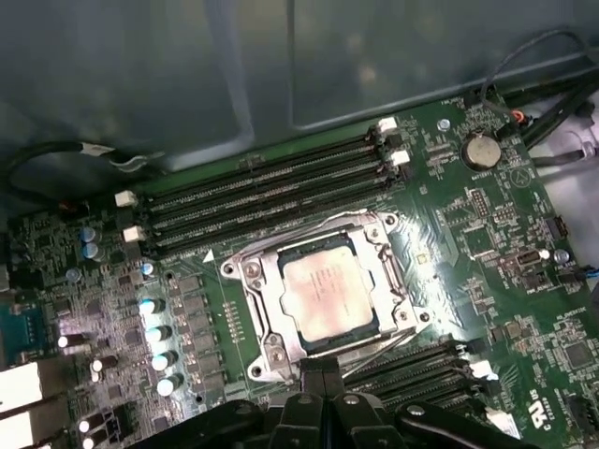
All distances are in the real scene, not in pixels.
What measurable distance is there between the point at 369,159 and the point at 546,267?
0.385 ft

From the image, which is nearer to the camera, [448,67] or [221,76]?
[221,76]

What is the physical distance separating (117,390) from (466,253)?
7.92 inches

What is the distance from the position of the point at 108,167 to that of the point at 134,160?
1.4 centimetres

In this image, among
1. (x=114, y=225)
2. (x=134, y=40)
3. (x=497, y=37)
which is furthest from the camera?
(x=114, y=225)

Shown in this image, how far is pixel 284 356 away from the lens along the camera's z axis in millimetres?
189

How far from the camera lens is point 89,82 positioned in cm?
13.2

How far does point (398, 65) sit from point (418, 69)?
1.7cm

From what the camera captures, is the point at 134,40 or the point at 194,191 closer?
the point at 134,40

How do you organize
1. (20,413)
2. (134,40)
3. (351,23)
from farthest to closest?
(20,413), (351,23), (134,40)

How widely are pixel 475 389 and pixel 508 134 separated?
146 millimetres

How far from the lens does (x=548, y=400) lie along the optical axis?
194 mm

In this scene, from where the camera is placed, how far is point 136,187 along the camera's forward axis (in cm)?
21.1

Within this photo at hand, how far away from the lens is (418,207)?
0.213 meters

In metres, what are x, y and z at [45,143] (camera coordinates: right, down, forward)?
(-0.106, -0.036, 0.155)

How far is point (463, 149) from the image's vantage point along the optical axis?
0.716 ft

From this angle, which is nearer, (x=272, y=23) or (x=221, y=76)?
(x=272, y=23)

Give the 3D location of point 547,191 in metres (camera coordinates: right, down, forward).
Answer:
(0.159, -0.024, 0.234)

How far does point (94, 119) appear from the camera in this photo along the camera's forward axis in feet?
0.502

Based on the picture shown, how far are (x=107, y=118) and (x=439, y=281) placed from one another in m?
0.183

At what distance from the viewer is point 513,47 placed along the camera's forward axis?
0.196 m

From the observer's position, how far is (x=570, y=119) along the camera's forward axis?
247mm

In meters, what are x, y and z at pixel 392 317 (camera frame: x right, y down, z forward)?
(0.050, 0.047, 0.195)
